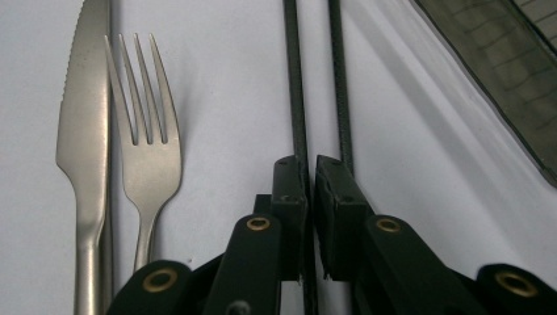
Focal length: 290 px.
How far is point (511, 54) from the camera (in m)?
0.104
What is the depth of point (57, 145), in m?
0.113
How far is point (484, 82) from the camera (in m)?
0.120
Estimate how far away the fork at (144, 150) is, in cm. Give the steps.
True span: about 2.3 cm
Edges: (122, 153), (179, 146)
Apparent span = sqrt((179 - 122)^2 + (153 - 146)^2) = 57 px
Distance from the camera = focal length * true span / apparent span = 290 * 2.3 / 57 = 11.7 cm
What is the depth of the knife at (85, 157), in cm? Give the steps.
True span: about 2.0 cm
Edges: (57, 157), (108, 157)
Apparent span = 108 - 57 = 51 px
Distance from the camera = focal length * true span / apparent span = 290 * 2.0 / 51 = 11.4 cm
